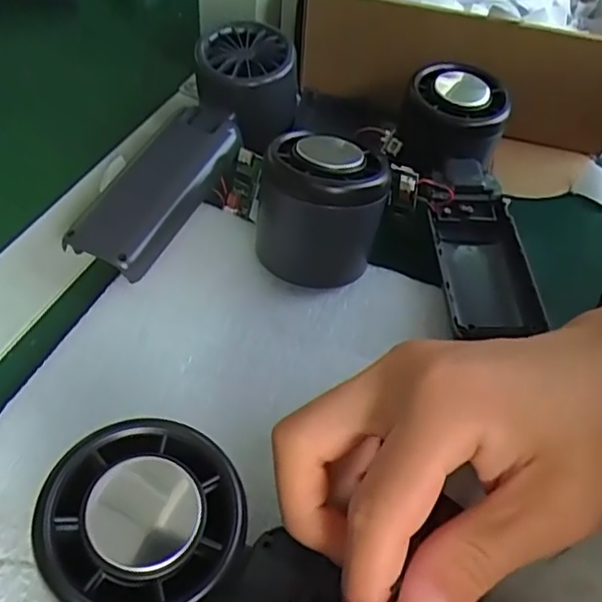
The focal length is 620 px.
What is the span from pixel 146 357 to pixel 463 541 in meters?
0.148

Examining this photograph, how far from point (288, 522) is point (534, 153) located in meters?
0.299

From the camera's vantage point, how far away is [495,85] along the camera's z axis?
0.331 metres

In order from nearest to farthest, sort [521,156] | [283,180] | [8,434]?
1. [8,434]
2. [283,180]
3. [521,156]

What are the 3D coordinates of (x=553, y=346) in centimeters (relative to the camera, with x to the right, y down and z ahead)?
(8.1, 1.4, 19.8)

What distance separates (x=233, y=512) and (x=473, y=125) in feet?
0.755

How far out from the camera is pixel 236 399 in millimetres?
251

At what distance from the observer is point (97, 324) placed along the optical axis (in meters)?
0.266

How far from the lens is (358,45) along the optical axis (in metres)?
0.373

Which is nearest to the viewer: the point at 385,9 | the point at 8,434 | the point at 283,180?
the point at 8,434

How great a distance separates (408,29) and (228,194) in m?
0.148

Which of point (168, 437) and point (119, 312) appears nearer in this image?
point (168, 437)

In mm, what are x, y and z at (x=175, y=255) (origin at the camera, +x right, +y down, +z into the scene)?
(-60, -22, 297)

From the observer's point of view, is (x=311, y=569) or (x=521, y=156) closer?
(x=311, y=569)

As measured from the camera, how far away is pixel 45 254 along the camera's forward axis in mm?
306

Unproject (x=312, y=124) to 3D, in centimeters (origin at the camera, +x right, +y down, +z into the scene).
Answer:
(0.7, -11.2, 39.4)

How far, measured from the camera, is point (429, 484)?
0.163 metres

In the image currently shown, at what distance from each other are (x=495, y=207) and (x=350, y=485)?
0.175m

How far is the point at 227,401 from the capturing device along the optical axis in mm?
249

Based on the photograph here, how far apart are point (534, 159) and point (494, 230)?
0.359 feet

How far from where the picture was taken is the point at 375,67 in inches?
15.31

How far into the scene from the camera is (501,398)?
0.550 ft

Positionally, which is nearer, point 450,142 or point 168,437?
point 168,437
